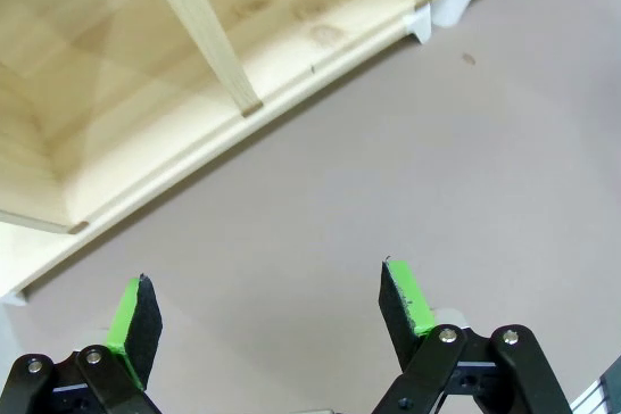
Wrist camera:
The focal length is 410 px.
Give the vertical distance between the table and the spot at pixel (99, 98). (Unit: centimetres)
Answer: 6.9
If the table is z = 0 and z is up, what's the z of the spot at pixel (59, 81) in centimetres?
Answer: 7.1
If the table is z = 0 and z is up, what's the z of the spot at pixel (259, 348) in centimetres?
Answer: 0.0
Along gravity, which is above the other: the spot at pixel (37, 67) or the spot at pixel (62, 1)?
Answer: spot at pixel (62, 1)
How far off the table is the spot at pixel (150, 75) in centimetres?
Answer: 6.9
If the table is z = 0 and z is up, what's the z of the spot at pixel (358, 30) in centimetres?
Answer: 7.1
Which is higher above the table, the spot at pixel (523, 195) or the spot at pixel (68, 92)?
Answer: spot at pixel (68, 92)
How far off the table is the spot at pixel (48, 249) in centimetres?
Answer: 5.3
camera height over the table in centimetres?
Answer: 37.2
